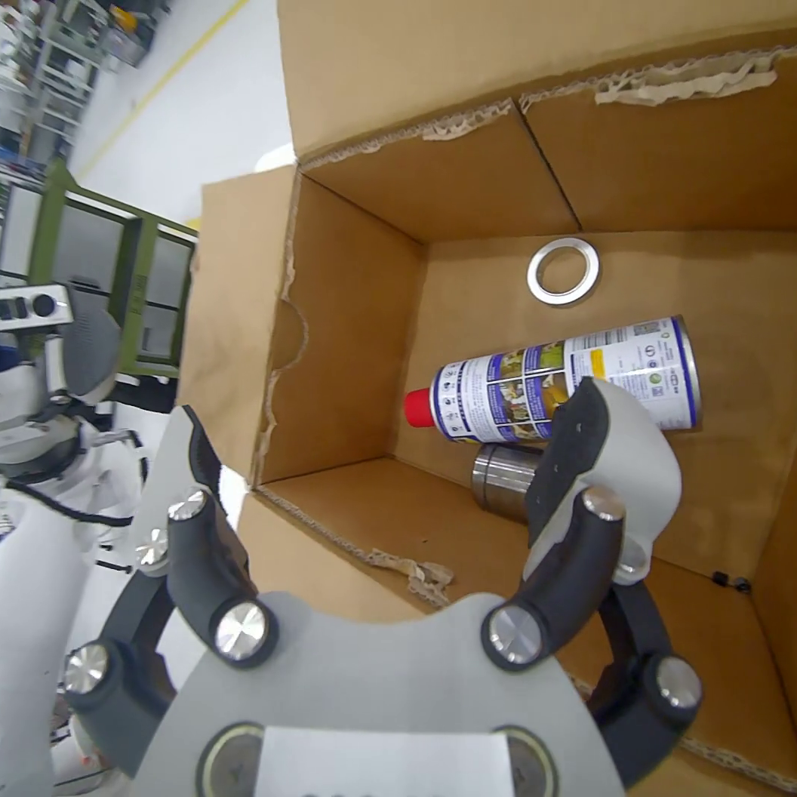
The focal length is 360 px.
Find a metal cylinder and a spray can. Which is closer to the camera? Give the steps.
Metal cylinder: pixel (506, 476), depth ≈ 25.3 cm
Spray can: pixel (566, 380), depth ≈ 21.5 cm
Depths: 21.5 < 25.3
Closer to the camera: spray can
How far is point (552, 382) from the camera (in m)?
0.22
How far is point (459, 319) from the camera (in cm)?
33.1
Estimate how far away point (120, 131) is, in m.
3.05
